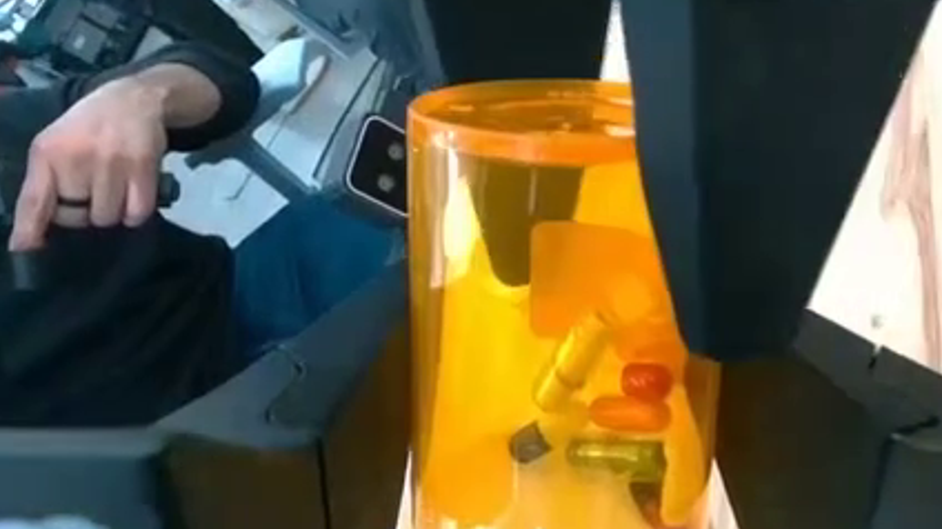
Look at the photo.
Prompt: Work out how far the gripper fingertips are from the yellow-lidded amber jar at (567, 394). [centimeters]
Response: 3 centimeters.

